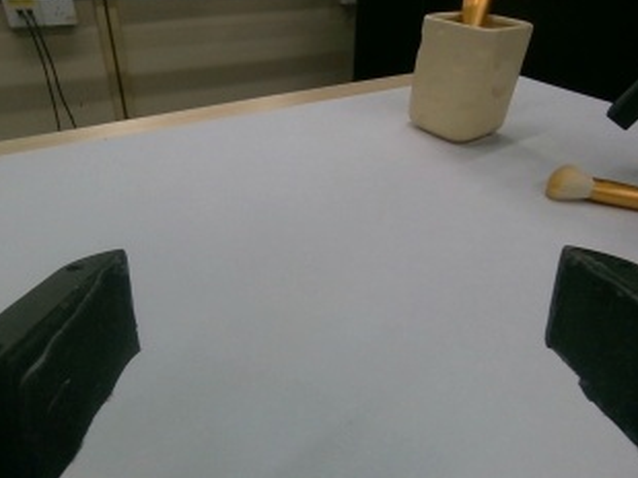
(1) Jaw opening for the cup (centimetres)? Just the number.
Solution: 9.5
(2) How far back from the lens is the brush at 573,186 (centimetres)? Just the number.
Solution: 35.6
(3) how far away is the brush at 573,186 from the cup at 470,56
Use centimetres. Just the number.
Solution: 14.5
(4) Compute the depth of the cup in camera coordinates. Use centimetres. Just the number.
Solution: 40.0
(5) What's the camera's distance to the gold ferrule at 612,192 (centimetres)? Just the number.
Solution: 35.3
